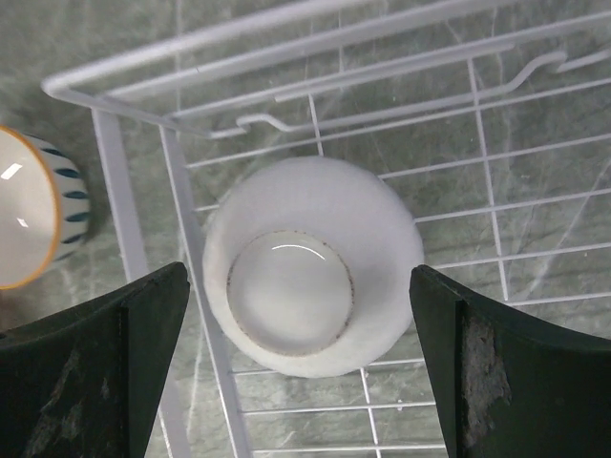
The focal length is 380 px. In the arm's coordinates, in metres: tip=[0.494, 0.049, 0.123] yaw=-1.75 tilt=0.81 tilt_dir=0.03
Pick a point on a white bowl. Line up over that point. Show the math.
White bowl: at (312, 252)
Where the gripper would land: (305, 268)
Offset right in the image ≈ 0.003 m
Offset up in the image ≈ 0.007 m
Image right, in the arm's axes = (cos(yaw), sin(yaw)) = (cos(-1.75), sin(-1.75)) = (-0.178, -0.984)
Image up, in the arm's axes = (-sin(yaw), cos(yaw)) = (0.984, -0.178)
Move = offset right * image right + offset up * image up = 0.003 * (-0.178, -0.984) + 0.007 * (0.984, -0.178) = (0.006, -0.004) m
Target = tip + move = (0.494, 0.049) + (0.006, -0.004) = (0.500, 0.045) m
Distance to move = sqrt(0.006^2 + (-0.004)^2) = 0.007 m
Lined up before moving (within 0.02 m)? 0.007 < 0.02, so yes
